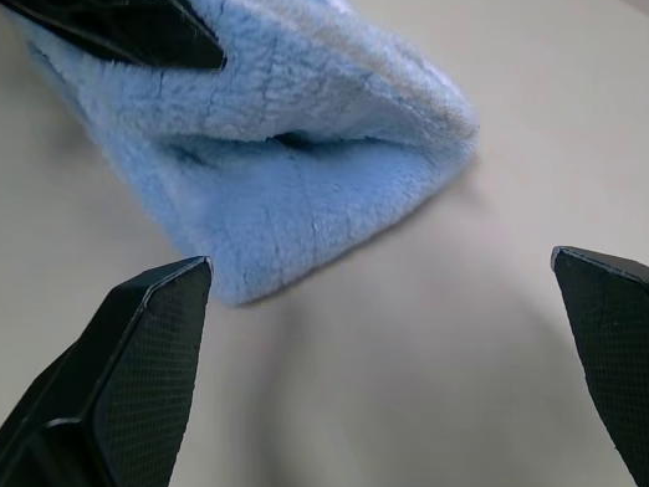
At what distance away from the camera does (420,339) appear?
5.52 inches

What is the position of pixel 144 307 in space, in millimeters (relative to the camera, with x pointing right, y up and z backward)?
(-26, -9, -72)

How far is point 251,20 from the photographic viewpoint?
0.352 ft

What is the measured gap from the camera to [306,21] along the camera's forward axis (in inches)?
4.28

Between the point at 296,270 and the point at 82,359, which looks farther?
the point at 296,270

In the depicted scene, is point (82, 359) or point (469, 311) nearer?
point (82, 359)

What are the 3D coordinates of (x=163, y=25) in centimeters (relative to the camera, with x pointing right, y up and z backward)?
(-3.6, 4.8, -10.8)

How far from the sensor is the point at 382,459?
4.74 inches

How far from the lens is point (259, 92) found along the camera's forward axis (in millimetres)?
116

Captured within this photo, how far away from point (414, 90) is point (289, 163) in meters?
0.05

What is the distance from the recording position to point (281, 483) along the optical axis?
11.4 cm

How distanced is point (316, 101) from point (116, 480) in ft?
0.30

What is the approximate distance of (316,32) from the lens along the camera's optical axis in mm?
109

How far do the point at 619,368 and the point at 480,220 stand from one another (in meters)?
0.10

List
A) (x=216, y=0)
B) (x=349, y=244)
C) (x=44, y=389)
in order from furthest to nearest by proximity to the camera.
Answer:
(x=349, y=244) → (x=216, y=0) → (x=44, y=389)

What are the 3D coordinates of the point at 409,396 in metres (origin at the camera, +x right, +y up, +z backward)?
(0.023, -0.041, -0.130)

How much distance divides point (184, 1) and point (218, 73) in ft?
0.05

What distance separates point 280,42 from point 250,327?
0.07 metres

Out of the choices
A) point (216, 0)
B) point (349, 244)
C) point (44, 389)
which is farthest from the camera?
point (349, 244)

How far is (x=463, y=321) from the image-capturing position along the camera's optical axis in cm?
14.4

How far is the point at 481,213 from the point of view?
176 mm

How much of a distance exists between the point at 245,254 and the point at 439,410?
68 mm

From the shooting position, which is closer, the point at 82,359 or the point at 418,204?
the point at 82,359
